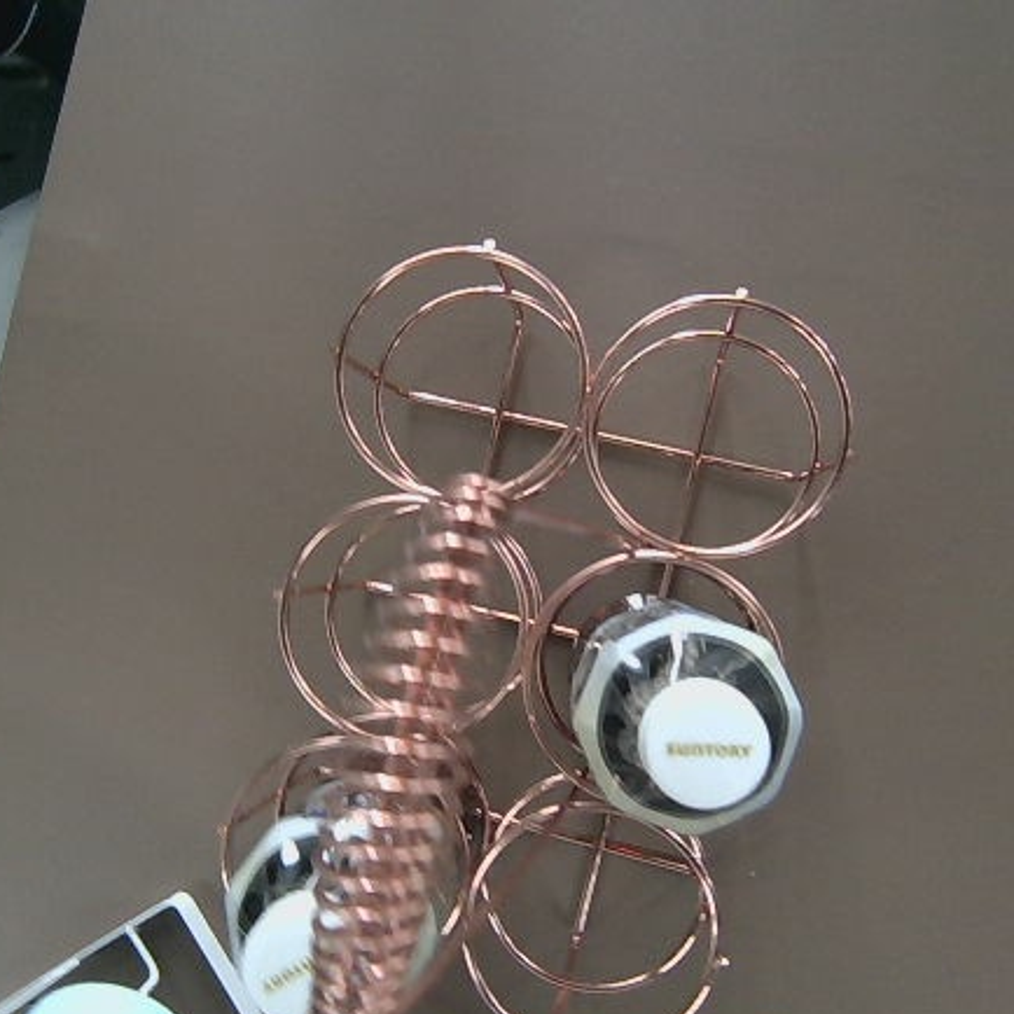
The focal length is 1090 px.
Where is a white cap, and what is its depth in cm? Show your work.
Position in the image: (704, 737)
Edges: (656, 696), (750, 790)
Span in pixels = √((750 - 656)² + (790 - 696)²) = 133 px
Actual span ≈ 3.6 cm
Distance from the camera = focal length · actual span / span in pixels = 1090 · 3.6 / 133 = 29.5 cm
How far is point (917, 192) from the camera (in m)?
0.460
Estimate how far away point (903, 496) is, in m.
0.461
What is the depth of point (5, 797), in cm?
51.3
